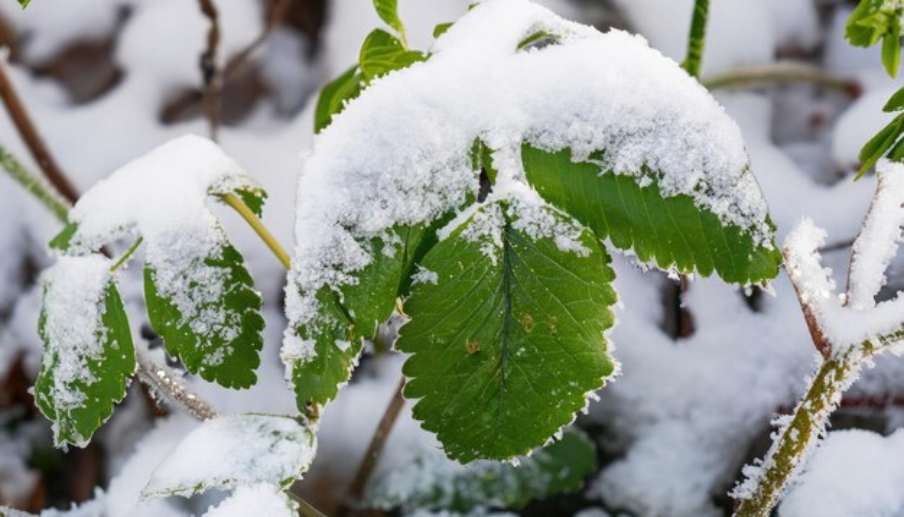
Operator: Please verify whether the lens is less than 12 cm from the green leaf seen at column 649, row 220. Yes or no?
Robot: No.
Operator: Give me the depth of the surface at column 129, row 130. [centimetres] Just the number.
Robot: 44.5
Operator: Can you measure the snow-covered leaf seen at column 507, row 331 to the surface at column 319, row 377 (centimetres)? Just the number.
Robot: 3.9
Operator: In this picture, how far from the camera is the snow-covered leaf seen at column 507, row 331 (centimetres)? Just the number.
Robot: 26.0
Operator: which is nearer, the surface at column 319, row 377 or the surface at column 728, row 355
Robot: surface at column 319, row 377
